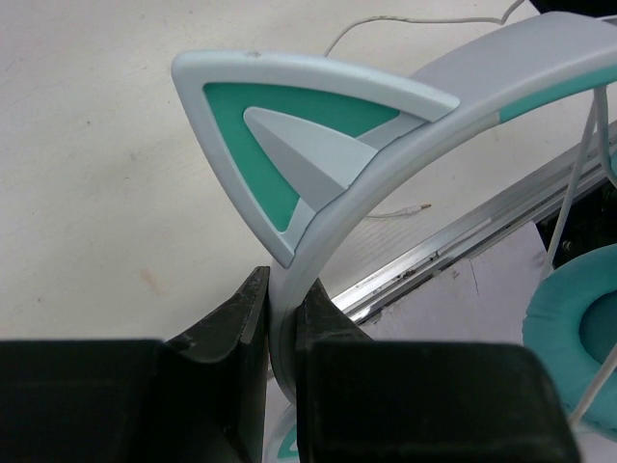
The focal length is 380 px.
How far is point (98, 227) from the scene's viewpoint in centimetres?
32.4

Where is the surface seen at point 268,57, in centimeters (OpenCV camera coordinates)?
(-0.6, -3.1, 6.6)

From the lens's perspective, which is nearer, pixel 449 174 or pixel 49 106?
pixel 49 106

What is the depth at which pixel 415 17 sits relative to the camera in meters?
0.379

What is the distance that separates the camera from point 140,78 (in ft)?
1.071

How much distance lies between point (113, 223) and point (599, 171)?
1.675 ft

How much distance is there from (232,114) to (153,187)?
0.938 ft

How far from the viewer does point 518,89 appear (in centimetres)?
6.9

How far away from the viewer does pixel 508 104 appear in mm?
70

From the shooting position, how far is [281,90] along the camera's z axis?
0.230 ft

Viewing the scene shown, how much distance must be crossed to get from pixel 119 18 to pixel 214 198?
172 mm

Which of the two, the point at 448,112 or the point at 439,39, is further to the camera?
the point at 439,39

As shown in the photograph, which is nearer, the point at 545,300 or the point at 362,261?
the point at 545,300

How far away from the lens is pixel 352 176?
79 mm

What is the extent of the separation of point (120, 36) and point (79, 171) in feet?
0.398

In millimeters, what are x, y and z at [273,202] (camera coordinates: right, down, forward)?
(-6, -7, 85)

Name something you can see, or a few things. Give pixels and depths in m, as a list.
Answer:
- teal cup (579, 338): 0.160 m

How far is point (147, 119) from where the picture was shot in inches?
12.95
